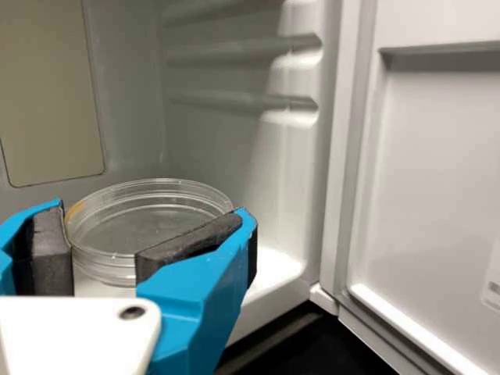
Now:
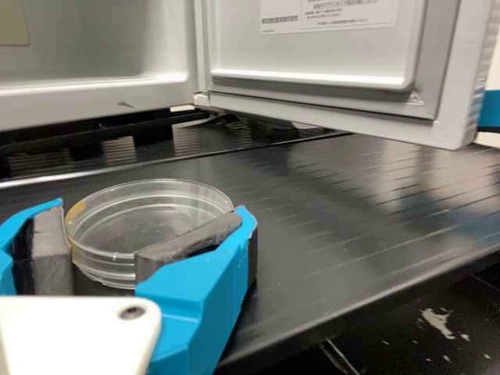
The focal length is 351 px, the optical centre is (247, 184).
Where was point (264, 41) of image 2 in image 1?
[485, 317]
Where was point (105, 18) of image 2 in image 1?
[195, 142]
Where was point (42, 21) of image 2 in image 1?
[120, 140]
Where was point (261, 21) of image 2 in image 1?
[487, 283]
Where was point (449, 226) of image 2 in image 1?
out of view
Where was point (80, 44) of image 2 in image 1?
[164, 162]
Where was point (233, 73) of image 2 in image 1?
[399, 321]
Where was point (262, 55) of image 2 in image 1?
[475, 334]
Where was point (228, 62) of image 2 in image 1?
[386, 290]
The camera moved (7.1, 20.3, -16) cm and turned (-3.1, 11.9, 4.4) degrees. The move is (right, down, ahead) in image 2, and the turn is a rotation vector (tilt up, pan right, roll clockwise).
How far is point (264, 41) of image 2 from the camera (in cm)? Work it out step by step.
Match in image 1: (485, 317)
Lens distortion: small
With the camera's turn undone = (485, 317) rotated by (3.1, -11.9, -4.4) degrees = (395, 269)
Parallax in y = 269 - 41 = 228 px
Pixels from centre = 269 - 184 = 85 px
Depth = (focal length * move down - pixels from centre * move ahead) / parallax = (351 * 20.3 - 85 * (-16)) / 228 = (7125.3 - (-1360)) / 228 = 8485.3 / 228 = 37.2 cm
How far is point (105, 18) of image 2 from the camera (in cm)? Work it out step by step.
Match in image 1: (195, 142)
Lens distortion: small
With the camera's turn undone = (195, 142) rotated by (3.1, -11.9, -4.4) degrees = (112, 127)
Parallax in y = 127 - 18 = 109 px
Pixels from centre = 127 - 184 = -57 px
Depth = (focal length * move down - pixels from centre * move ahead) / parallax = (351 * 20.3 - (-57) * (-16)) / 109 = (7125.3 - 912) / 109 = 6213.3 / 109 = 57.0 cm
